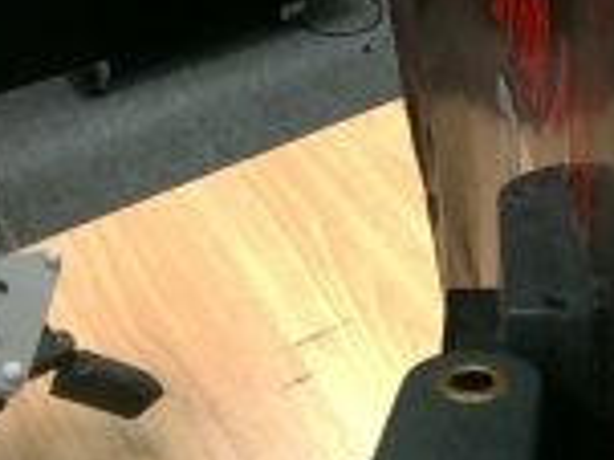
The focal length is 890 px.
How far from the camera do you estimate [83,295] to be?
19.62 inches

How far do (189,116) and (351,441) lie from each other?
1312 mm

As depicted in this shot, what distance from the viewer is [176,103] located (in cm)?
169.6

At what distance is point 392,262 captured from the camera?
0.484 metres

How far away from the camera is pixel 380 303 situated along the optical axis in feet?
1.517

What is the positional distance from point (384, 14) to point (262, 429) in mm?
1551

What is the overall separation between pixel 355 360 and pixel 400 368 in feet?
0.074

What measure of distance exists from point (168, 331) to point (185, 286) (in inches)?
1.21

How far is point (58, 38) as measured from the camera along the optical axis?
1.485 m

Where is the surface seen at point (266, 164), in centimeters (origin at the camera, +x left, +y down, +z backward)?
(2.3, -4.0, -56.0)

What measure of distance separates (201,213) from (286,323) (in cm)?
10.3

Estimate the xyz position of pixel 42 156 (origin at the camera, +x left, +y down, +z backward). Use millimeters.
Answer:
(432, -127, -1623)

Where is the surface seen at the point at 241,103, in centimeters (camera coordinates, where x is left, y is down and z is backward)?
(11.2, -23.2, -167.5)

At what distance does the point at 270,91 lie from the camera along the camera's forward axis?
1695 mm

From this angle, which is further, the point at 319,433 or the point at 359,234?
the point at 359,234

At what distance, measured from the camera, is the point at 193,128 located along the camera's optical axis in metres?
1.635

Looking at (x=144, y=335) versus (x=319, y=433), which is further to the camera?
(x=144, y=335)

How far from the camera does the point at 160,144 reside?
1.612 m

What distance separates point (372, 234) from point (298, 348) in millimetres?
86

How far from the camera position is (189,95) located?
1.714 m
